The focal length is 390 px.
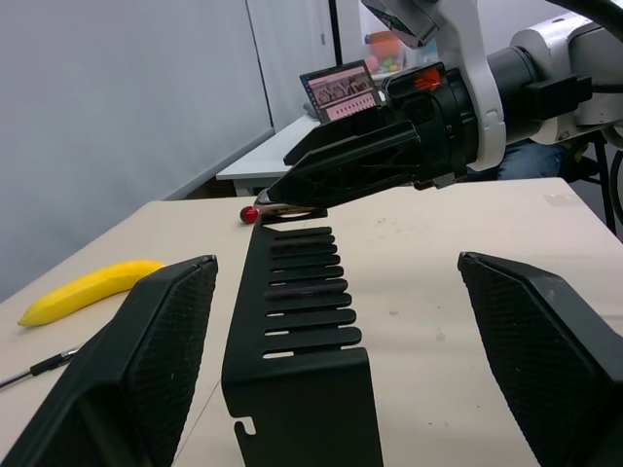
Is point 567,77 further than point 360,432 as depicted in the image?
Yes

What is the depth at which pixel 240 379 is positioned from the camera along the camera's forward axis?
0.119 meters

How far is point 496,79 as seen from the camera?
0.558 ft

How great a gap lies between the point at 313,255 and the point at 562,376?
0.117 meters

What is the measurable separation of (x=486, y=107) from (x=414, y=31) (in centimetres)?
5.0

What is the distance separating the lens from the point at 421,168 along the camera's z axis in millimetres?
174

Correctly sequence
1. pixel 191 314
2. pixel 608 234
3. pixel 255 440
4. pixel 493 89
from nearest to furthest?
pixel 191 314 → pixel 255 440 → pixel 493 89 → pixel 608 234

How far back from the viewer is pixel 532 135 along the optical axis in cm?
19.5

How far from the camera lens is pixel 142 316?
0.219 ft

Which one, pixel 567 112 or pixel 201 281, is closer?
pixel 201 281

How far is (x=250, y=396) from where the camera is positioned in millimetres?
120

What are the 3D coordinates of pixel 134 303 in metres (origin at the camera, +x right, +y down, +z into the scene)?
(-0.033, 0.013, 0.071)

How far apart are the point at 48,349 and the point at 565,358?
1.716ft

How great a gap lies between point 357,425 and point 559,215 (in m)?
0.507

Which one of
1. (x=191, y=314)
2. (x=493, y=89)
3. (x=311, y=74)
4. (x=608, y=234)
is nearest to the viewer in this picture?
(x=191, y=314)

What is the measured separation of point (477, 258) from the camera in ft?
0.299

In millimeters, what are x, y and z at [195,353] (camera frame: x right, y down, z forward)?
(-26, 27, 85)

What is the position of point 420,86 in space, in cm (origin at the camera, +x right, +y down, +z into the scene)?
(4.7, -6.5, 16.7)

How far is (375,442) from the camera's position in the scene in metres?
0.134

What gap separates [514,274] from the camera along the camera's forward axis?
7.8 cm

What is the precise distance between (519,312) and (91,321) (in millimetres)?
516

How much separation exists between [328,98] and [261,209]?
0.897m

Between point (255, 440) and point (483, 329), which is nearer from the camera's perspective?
point (483, 329)
